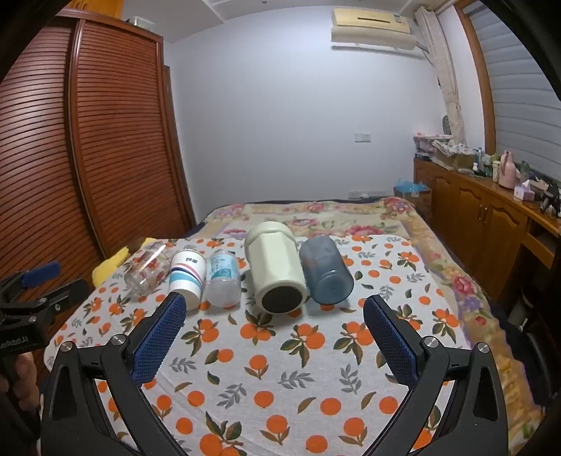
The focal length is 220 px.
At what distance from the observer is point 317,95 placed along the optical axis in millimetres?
1764

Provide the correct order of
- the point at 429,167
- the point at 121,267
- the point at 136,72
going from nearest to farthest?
the point at 121,267, the point at 136,72, the point at 429,167

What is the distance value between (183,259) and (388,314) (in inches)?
12.53

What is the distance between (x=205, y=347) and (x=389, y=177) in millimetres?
2319

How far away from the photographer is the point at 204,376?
0.663ft

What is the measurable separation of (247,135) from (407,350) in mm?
2264

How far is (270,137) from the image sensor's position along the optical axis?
2.03 metres

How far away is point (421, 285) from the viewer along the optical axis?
0.941ft

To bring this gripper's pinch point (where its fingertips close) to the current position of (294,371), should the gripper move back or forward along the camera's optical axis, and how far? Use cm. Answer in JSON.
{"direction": "forward", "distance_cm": 7.5}

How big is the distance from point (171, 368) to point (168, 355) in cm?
2.3

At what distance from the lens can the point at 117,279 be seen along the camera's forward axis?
0.39 meters

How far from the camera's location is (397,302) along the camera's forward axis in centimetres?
27.1

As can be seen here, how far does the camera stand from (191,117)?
2.01m

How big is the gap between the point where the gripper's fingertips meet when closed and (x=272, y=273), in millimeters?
139

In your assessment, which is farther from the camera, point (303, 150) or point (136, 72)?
point (303, 150)

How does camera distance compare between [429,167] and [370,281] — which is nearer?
[370,281]

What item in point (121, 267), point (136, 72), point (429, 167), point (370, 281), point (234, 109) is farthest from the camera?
point (234, 109)

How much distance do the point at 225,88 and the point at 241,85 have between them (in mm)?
177

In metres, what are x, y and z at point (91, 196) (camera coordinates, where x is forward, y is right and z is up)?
(0.651, -0.770, 0.151)

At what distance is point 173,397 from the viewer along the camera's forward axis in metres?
0.17

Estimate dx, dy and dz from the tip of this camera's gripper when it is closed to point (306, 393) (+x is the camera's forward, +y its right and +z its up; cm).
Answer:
(4.8, 3.2, -13.1)

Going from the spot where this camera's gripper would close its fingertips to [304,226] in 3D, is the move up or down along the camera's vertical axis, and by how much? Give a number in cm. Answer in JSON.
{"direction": "up", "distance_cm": 6.8}

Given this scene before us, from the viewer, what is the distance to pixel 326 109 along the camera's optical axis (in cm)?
181.9

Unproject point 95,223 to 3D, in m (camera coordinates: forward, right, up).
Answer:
(0.675, -0.757, 0.038)

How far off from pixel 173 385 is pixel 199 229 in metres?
1.11

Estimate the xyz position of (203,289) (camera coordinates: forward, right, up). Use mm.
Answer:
(350, -124, -98)
